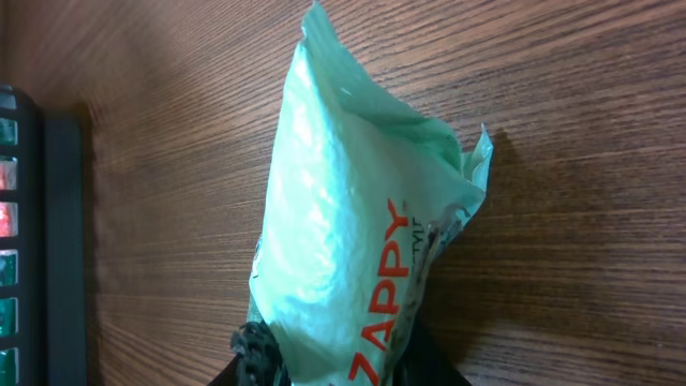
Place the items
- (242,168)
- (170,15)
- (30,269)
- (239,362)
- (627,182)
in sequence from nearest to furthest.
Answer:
(239,362), (627,182), (242,168), (170,15), (30,269)

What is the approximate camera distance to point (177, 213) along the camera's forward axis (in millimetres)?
215

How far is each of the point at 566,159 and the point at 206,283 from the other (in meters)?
0.181

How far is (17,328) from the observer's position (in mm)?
257

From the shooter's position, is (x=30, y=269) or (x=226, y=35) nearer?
(x=226, y=35)

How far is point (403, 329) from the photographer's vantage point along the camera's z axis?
7.1 centimetres

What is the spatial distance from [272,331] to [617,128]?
0.325 ft

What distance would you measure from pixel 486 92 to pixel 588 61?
0.089 ft

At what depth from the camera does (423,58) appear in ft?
0.400

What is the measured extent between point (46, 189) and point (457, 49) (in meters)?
0.339

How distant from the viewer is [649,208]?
8.5 cm

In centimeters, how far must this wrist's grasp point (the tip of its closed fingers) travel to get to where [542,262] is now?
5.9

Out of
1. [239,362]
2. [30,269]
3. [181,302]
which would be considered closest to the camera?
[239,362]

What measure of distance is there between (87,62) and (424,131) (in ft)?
1.211

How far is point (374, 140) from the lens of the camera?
7.5 centimetres

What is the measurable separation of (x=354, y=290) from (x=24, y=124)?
0.347 meters

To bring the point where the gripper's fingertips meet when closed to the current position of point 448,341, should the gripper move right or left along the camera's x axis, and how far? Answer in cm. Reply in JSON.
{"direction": "right", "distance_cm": 3.5}

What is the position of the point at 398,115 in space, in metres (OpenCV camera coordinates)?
(0.013, -0.018, 0.080)

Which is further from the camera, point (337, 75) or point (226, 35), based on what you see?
point (226, 35)

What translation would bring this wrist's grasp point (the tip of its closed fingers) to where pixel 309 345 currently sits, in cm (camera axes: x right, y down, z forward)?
(-0.6, -0.2, -2.4)

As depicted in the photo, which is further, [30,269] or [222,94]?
[30,269]

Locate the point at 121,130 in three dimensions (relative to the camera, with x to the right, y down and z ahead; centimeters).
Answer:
(-17.4, -5.0, 27.1)

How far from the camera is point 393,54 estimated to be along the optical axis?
0.129 metres

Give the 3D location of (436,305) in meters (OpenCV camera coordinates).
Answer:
(0.031, 0.037, 0.116)

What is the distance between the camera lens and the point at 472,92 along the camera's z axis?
11.1 cm

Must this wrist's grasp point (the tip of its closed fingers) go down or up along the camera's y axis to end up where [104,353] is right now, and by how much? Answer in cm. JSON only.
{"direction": "down", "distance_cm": 9.4}

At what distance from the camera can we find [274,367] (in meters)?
0.064
